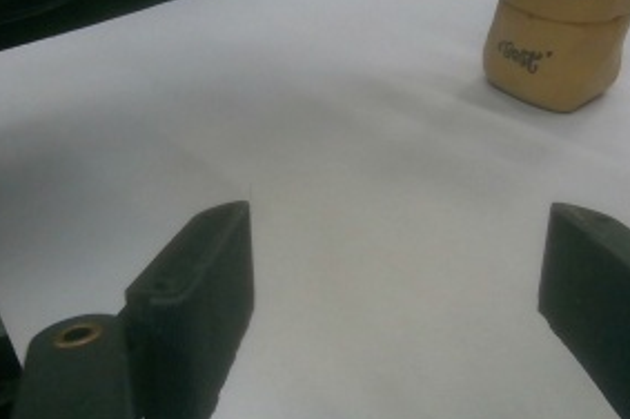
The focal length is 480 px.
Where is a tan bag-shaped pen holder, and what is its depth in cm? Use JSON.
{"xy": [559, 30], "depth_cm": 27.2}
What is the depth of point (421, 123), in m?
0.308
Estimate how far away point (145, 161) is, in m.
0.296
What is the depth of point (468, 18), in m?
0.432
